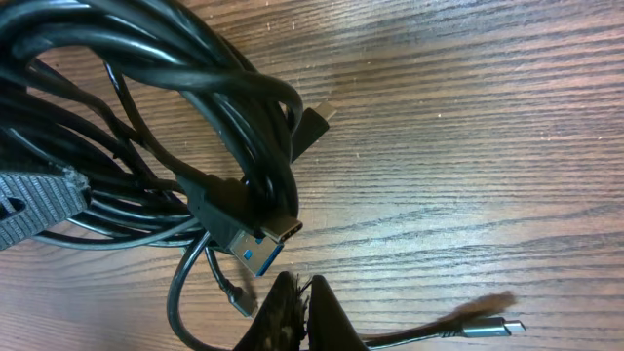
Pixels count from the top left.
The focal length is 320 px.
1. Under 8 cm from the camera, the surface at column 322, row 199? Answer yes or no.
No.
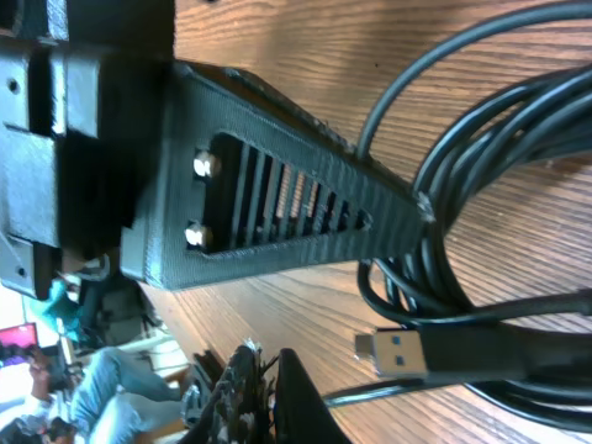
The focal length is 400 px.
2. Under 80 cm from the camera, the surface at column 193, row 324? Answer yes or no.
Yes.
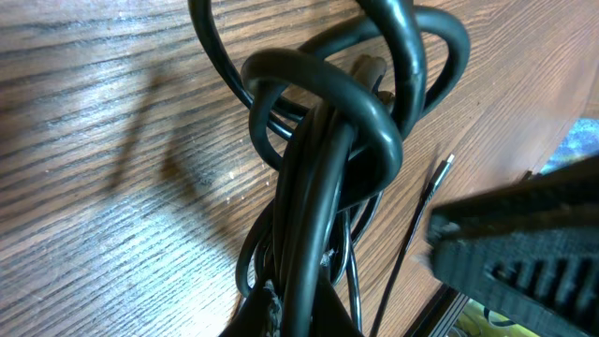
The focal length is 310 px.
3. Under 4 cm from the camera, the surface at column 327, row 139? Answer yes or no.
No.
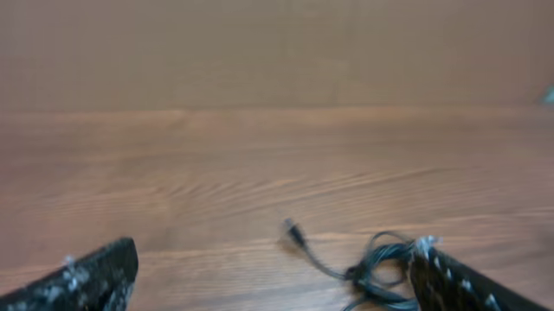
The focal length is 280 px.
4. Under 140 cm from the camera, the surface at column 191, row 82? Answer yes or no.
Yes.
